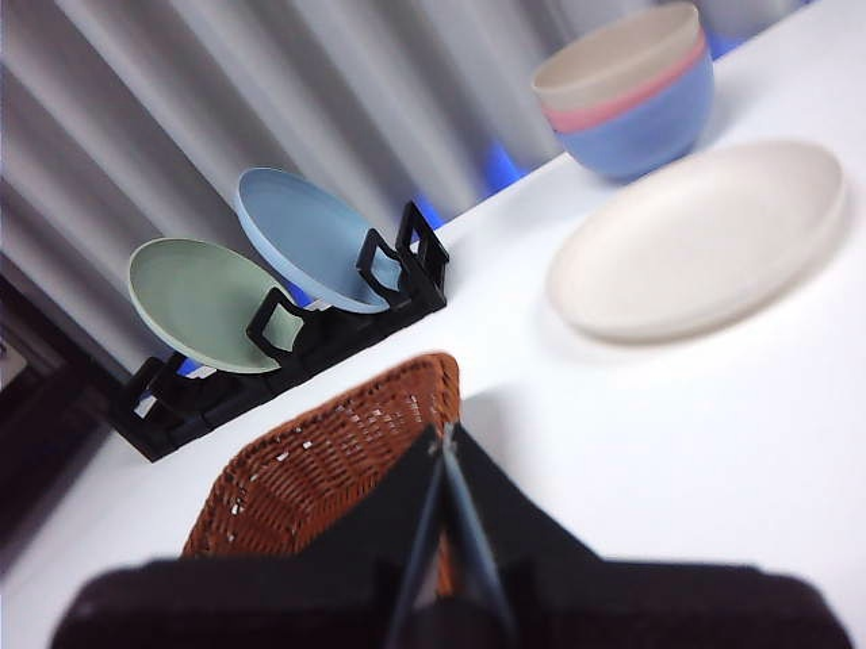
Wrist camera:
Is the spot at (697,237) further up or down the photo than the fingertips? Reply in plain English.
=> In the photo, the spot at (697,237) appears further up.
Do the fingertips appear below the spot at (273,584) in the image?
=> No.
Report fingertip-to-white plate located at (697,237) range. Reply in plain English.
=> Approximately 375 mm.
